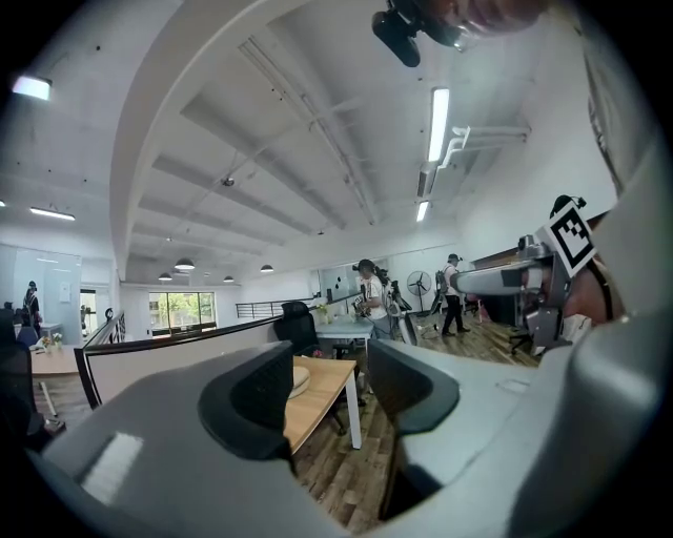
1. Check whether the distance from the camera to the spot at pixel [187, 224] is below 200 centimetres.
nope
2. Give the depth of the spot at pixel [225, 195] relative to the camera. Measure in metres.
It's about 3.123 metres away.
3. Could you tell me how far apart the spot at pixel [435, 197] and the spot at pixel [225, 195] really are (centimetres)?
Somewhere around 545.2 centimetres.
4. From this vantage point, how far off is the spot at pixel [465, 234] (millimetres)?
Around 4207 millimetres.
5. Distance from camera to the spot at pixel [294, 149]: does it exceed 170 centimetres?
yep
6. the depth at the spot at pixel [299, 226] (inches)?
It's roughly 223.3 inches from the lens.
